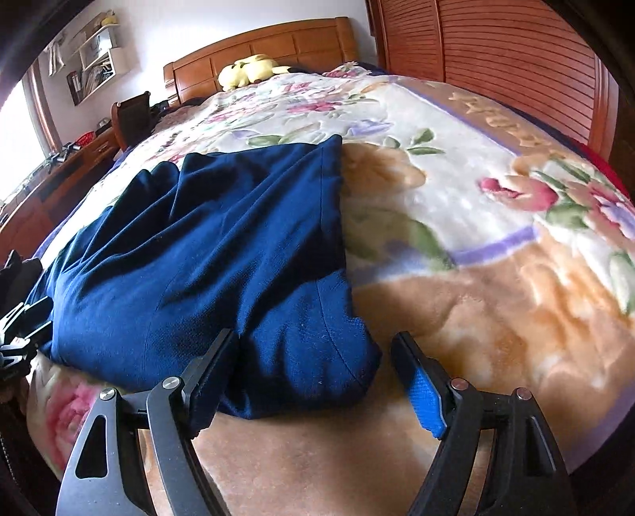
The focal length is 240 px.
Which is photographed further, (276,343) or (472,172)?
(472,172)

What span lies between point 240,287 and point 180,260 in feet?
0.22

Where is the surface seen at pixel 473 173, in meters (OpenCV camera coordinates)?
(0.193, -0.119, 0.250)

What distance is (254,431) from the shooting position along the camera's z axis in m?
0.11

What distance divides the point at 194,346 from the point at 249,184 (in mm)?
171

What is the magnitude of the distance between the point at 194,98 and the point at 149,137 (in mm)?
507

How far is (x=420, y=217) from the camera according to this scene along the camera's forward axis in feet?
0.70

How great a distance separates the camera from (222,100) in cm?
99.5

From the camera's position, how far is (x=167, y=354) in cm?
11.5

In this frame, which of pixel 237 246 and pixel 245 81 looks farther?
pixel 245 81

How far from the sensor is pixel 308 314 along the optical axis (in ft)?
0.39

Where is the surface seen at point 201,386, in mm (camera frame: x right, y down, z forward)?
(-41, 41, 73)

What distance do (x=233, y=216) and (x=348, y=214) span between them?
4.14 inches

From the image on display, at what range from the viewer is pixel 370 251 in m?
0.19

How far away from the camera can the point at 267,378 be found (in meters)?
0.10

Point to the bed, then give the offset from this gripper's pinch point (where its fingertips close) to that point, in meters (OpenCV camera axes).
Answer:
(495, 278), offset (0.132, -0.030, 0.024)

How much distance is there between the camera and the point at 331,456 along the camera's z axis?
0.317ft

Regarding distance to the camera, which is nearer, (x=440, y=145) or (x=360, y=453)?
(x=360, y=453)
